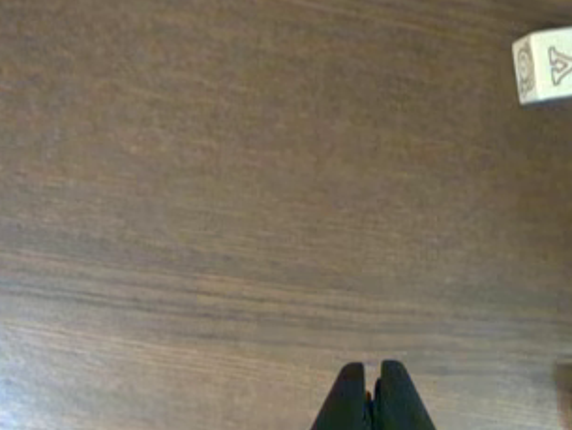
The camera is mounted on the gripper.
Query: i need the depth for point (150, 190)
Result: The camera sees point (150, 190) at a depth of 0.311 m.
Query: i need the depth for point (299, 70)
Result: The camera sees point (299, 70) at a depth of 0.299 m.
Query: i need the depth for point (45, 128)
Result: The camera sees point (45, 128) at a depth of 0.313 m.
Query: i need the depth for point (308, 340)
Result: The camera sees point (308, 340) at a depth of 0.312 m.
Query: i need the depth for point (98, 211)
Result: The camera sees point (98, 211) at a depth of 0.315 m.
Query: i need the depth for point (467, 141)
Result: The camera sees point (467, 141) at a depth of 0.295 m.
